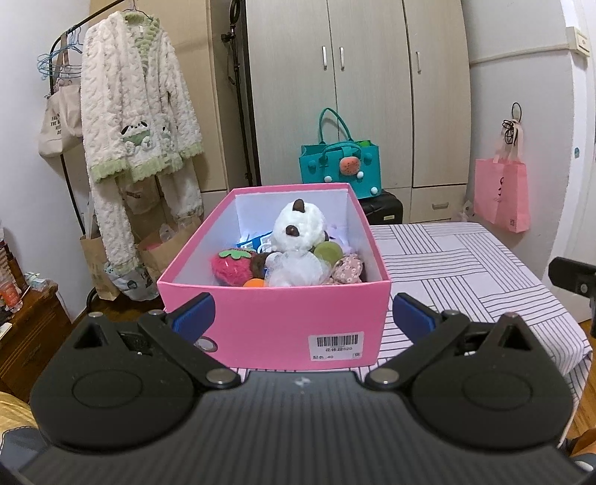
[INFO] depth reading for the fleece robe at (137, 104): 754 millimetres
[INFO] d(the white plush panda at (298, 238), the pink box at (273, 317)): 156 millimetres
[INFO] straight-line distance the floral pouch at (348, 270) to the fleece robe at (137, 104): 880 millimetres
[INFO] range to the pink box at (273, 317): 225 millimetres
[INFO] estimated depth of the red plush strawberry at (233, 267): 359 millimetres
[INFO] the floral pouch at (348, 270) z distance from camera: 328 millimetres
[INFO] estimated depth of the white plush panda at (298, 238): 366 millimetres
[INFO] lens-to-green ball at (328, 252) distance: 367 millimetres
